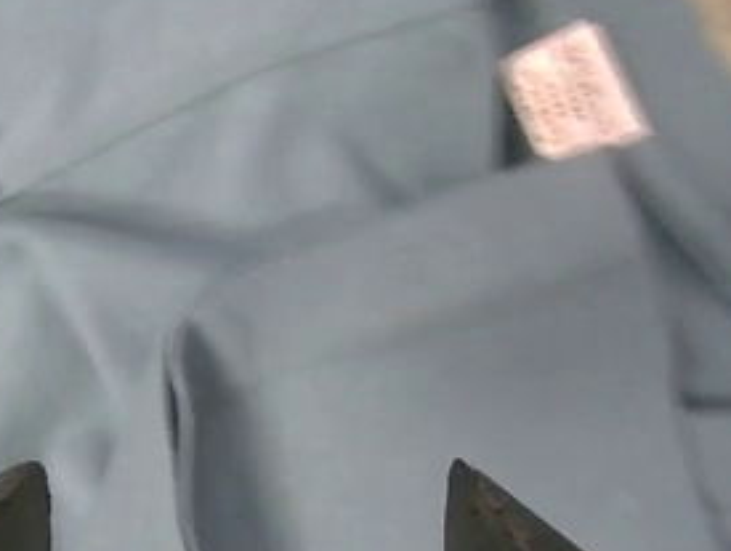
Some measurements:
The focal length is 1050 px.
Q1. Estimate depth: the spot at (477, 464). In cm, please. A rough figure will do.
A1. approx. 23 centimeters

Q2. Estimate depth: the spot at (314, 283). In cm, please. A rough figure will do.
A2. approx. 23 centimeters

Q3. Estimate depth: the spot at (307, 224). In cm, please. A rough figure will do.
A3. approx. 23 centimeters

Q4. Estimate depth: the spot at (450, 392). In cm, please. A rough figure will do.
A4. approx. 23 centimeters

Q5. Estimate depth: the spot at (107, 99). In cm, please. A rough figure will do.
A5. approx. 24 centimeters

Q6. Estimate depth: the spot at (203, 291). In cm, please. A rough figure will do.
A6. approx. 24 centimeters

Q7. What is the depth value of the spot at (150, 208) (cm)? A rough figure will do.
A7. approx. 24 centimeters

